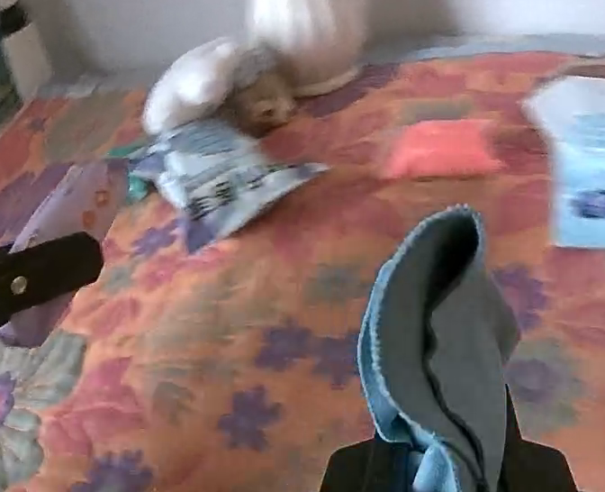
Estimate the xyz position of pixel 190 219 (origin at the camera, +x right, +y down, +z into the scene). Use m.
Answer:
(-0.060, -0.014, 0.289)

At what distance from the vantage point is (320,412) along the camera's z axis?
0.217 meters

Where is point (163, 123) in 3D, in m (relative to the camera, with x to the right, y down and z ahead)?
(-0.092, -0.077, 0.345)

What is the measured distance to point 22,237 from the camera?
0.647 feet

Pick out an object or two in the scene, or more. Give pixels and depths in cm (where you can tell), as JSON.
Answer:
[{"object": "blue-white pouch", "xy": [226, 179], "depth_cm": 29.8}, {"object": "blue cloth", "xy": [442, 341]}, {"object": "white plush toy", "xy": [217, 80], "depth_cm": 34.2}]

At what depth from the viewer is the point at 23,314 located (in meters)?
0.172

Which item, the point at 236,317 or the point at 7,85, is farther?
the point at 7,85

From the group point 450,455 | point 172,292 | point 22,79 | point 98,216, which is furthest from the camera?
point 22,79

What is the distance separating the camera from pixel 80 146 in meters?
0.487

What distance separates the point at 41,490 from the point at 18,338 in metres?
0.095

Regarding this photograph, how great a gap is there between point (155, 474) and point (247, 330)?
0.082m

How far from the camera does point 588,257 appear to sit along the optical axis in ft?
0.786

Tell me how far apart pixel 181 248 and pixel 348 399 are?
0.153m

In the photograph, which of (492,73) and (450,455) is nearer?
(450,455)

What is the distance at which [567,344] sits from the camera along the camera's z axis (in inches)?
8.17

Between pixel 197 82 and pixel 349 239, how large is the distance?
0.143 m

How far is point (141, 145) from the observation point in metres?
0.448

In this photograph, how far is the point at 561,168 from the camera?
0.710ft
